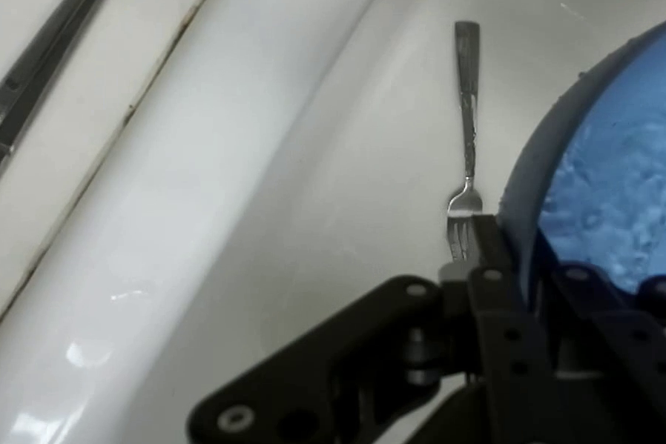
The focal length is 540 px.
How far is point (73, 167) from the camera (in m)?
0.18
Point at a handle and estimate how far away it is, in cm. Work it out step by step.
Pixel: (466, 28)
Edges: (467, 21), (467, 183)
Size in pixels = 183 - 21 = 162 px
Physical size: about 11.7 cm
Depth = focal length * physical size / size in pixels = 540 * 11.7 / 162 = 39.0 cm
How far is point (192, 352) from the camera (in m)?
0.32
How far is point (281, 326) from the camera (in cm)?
36.2
